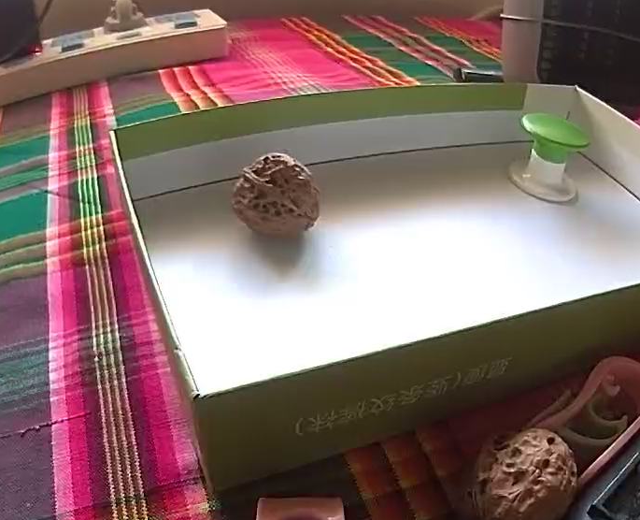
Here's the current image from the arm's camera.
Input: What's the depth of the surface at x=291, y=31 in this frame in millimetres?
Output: It's roughly 477 mm from the lens.
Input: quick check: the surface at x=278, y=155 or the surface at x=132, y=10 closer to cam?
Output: Looks like the surface at x=278, y=155.
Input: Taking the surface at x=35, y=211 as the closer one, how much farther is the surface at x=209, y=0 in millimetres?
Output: by 315 mm
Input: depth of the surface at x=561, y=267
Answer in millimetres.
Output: The camera is 209 mm from the surface at x=561, y=267.
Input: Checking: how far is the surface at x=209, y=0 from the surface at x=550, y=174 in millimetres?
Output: roughly 431 mm
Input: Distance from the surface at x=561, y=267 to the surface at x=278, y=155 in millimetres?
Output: It's about 113 mm.
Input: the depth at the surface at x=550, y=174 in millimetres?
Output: Roughly 248 mm.
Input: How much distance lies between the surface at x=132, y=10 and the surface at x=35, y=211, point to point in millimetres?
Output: Around 249 mm, point to point.
